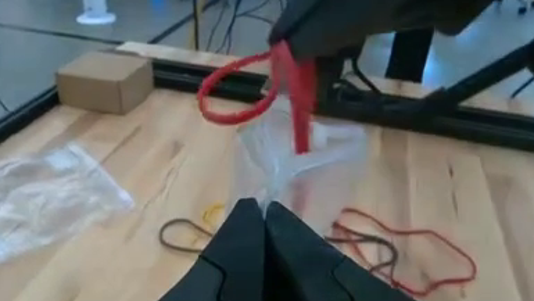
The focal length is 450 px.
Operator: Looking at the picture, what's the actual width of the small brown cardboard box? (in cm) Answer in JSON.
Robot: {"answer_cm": 14.2}
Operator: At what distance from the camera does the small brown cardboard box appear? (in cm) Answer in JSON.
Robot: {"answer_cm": 63.1}
